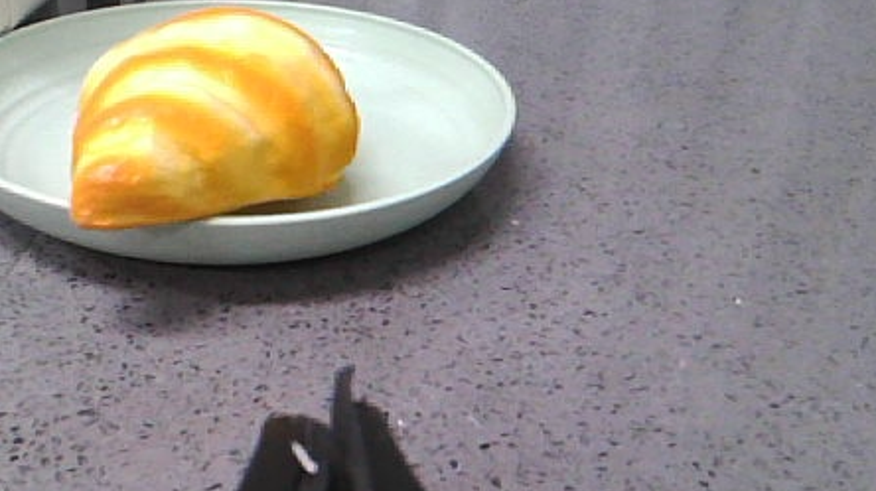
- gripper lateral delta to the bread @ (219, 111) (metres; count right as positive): -0.027
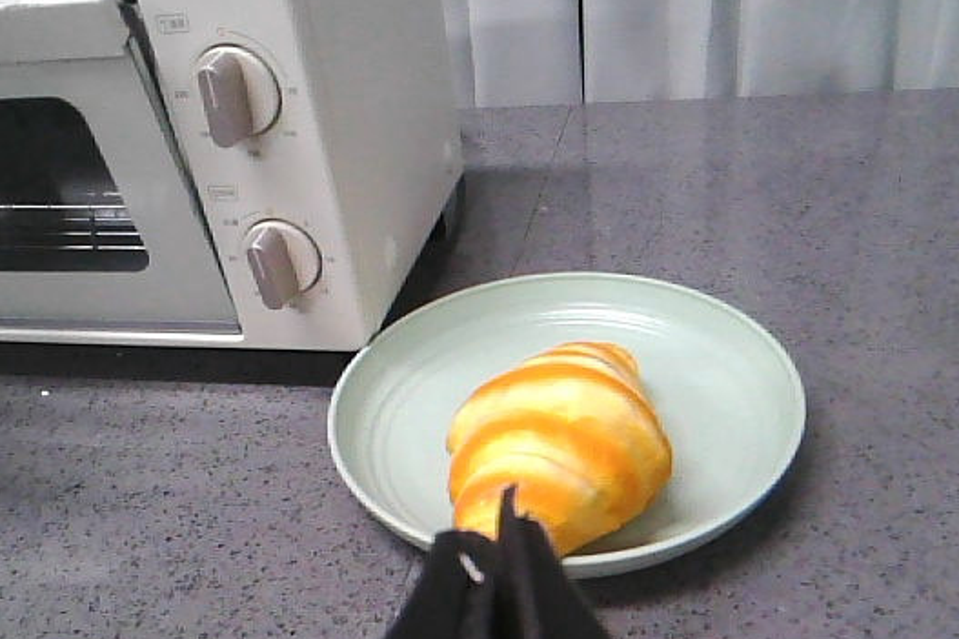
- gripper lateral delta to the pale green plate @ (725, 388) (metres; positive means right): +0.105
